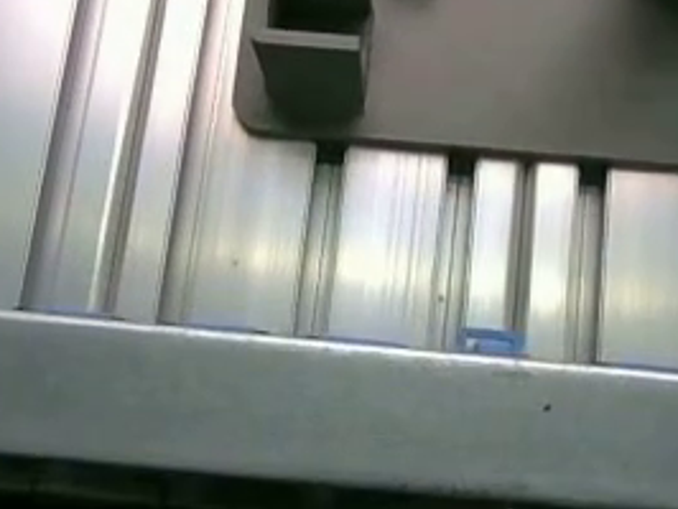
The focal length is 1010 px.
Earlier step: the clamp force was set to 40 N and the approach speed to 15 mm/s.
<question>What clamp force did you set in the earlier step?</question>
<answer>40 N</answer>
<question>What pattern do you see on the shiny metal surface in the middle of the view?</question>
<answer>It has long parallel grooves running along it.</answer>
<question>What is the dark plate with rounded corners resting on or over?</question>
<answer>The dark plate sits over the grooved metal surface.</answer>
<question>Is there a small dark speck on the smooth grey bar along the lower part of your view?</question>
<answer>Yes, there is.</answer>
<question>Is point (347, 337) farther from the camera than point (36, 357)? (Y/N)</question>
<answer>Y</answer>
